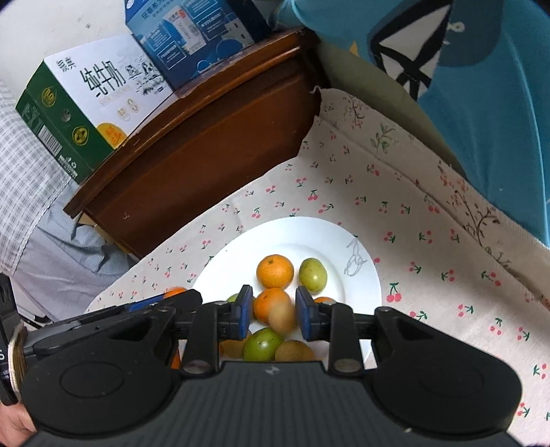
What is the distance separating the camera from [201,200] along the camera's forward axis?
0.405 m

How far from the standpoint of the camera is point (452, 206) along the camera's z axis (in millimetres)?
151

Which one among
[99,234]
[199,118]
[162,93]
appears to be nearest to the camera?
[199,118]

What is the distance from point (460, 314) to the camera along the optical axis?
140mm

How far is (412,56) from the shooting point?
0.108 m

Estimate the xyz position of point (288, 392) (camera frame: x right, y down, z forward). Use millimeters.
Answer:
(4, 35, 48)

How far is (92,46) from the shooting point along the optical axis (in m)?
0.273

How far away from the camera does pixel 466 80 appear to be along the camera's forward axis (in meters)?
0.079

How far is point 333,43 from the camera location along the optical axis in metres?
0.202

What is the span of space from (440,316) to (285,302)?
0.401ft

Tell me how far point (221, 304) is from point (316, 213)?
0.199 meters

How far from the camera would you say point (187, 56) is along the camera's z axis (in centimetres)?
43.1

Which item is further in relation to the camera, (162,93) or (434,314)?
(162,93)

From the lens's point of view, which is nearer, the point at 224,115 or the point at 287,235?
the point at 287,235

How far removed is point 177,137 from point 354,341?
341mm

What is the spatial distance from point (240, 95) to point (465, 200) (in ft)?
0.934

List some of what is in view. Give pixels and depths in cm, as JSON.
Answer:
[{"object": "green fruit", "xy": [312, 275], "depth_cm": 20.5}, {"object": "white plate", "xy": [329, 240], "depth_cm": 23.3}, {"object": "blurred brownish fruit", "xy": [282, 316], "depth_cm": 18.2}, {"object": "orange", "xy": [269, 302], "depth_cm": 20.2}]

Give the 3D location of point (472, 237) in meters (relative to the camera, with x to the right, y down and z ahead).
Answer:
(0.141, 0.004, 0.139)
